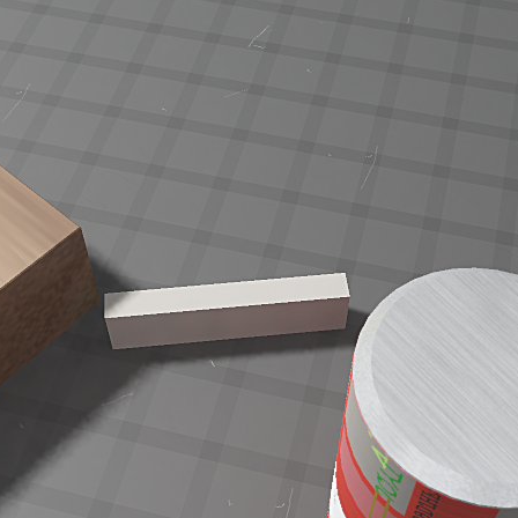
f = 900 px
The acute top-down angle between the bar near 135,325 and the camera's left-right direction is 6°.
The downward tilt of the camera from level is 53°.
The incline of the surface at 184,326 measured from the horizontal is 90°.
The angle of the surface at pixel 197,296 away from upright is 90°.
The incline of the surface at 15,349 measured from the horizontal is 90°.
